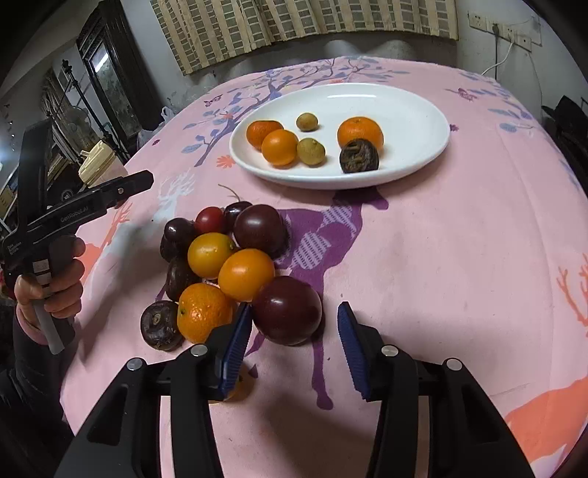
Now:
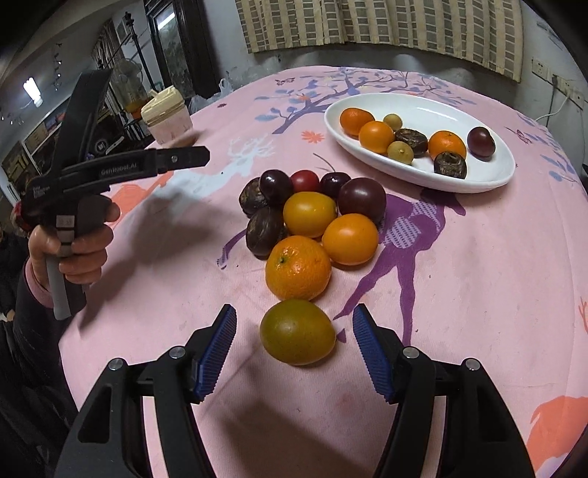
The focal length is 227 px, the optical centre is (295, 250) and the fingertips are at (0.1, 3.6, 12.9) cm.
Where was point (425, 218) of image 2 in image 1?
[337, 226]
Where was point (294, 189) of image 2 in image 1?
[196, 232]
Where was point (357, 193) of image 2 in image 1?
[250, 224]
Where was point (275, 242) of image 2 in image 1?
[181, 291]
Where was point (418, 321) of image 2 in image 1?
[329, 348]
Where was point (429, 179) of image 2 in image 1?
[336, 181]
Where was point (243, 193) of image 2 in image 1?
[161, 243]
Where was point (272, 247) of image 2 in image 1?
[179, 296]
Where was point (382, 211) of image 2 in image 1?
[282, 234]
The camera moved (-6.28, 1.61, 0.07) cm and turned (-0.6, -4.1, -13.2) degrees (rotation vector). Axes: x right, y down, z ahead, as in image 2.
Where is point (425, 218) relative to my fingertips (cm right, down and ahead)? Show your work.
Match in image 1: (337, 226)
Lens distortion: too large to triangulate
Depth by eye: about 17.2 cm
Right of the camera: about 11.3 cm
Down from the camera: about -2.8 cm
From the fingertips = (right, down, depth) - fingertips = (11.3, -2.8, 17.2) - (0.1, 3.6, 12.9) = (11.2, -6.4, 4.3) cm
Would the fingertips close on that exact spot? no
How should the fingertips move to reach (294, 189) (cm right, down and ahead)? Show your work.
Match in image 1: (196, 232)
Lens distortion: too large to triangulate
Depth by eye: about 19.1 cm
Right of the camera: about -0.1 cm
Down from the camera: about -5.3 cm
From the fingertips = (right, down, depth) - fingertips = (-0.1, -5.3, 19.1) - (0.1, 3.6, 12.9) = (-0.2, -8.9, 6.2) cm
Would the fingertips close on that exact spot? no
